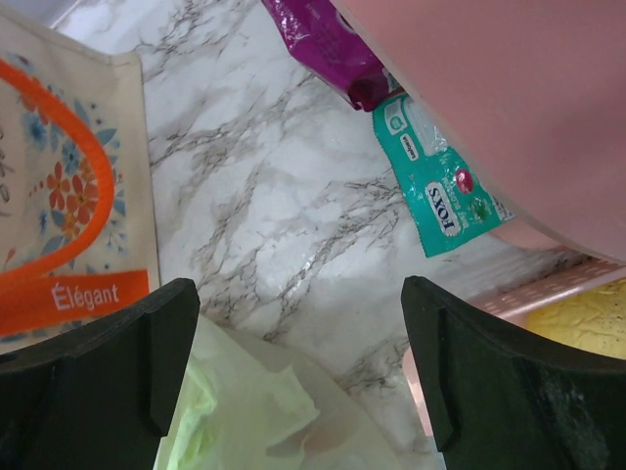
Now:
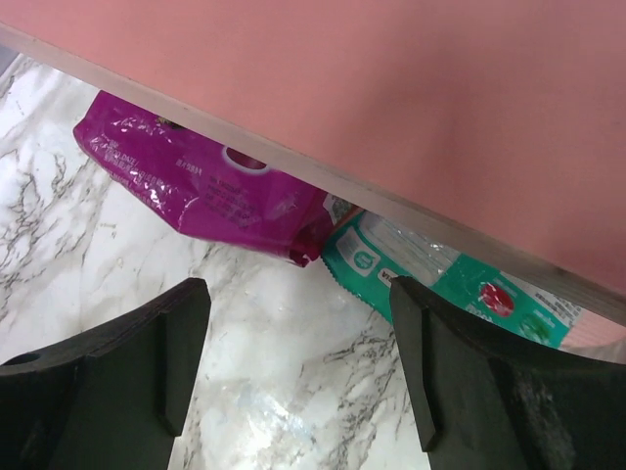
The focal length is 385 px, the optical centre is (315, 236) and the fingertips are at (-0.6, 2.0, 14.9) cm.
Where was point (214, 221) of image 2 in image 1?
[313, 54]
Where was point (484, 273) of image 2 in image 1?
[461, 163]
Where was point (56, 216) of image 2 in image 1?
[211, 15]
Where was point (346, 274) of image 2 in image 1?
[381, 128]
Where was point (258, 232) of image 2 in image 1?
[336, 70]
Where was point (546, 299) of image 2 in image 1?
[494, 195]
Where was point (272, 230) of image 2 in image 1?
[344, 72]
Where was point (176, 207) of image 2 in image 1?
[294, 35]
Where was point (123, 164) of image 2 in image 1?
out of view
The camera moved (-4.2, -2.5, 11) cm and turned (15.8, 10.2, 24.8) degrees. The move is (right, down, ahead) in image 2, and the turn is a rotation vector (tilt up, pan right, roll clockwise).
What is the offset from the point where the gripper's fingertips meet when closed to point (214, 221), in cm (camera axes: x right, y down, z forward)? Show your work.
Same point in image 1: (313, 54)
Lens distortion: small, but the point shifts too little to triangulate reliably
Depth by eye ~ 18.6 cm
Right of the camera = (x - centre x) * depth / focal length = (214 - 315) * 18.6 / 385 = -4.9 cm
Down from the camera = (y - centre y) * depth / focal length = (221 - 236) * 18.6 / 385 = -0.7 cm
From the fingertips = (right, down, depth) - fingertips = (-4.9, -0.7, 18.6) - (-0.6, 2.0, 14.9) = (-4.3, -2.7, 3.7) cm
Would closing now pinch that exact spot? no
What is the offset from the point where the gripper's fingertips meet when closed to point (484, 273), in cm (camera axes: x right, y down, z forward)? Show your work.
Same point in image 1: (461, 163)
Lens distortion: small
With the camera's turn undone = (461, 163) rotated by (-15.8, -10.2, -24.8) degrees = (367, 232)
Parallax in x = 367 - 484 = -117 px
Pixels from centre = 367 - 315 = 52 px
Depth = (focal length * move right - pixels from centre * move ahead) / parallax = (385 * (-4.2) - 52 * 11) / (-117) = (-1617 - 572) / (-117) = -2189 / (-117) = 18.7 cm
Right of the camera = (x - centre x) * depth / focal length = (484 - 315) * 18.7 / 385 = 8.2 cm
Down from the camera = (y - centre y) * depth / focal length = (273 - 236) * 18.7 / 385 = 1.8 cm
From the fingertips = (right, down, depth) - fingertips = (8.2, 1.8, 18.7) - (-0.6, 2.0, 14.9) = (8.8, -0.2, 3.8) cm
Would closing now pinch that exact spot? no
